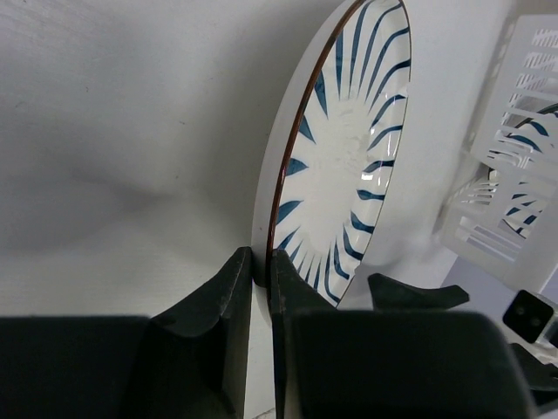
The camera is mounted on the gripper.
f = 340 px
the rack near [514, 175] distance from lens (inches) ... 14.8
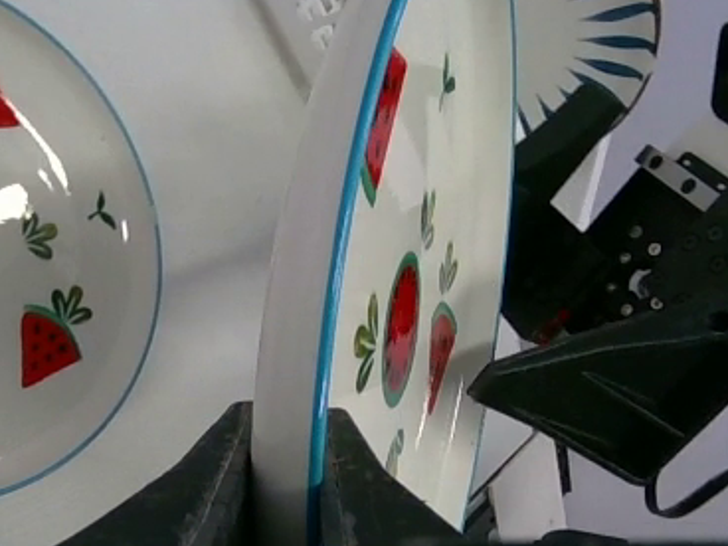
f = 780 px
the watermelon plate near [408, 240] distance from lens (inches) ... 8.9
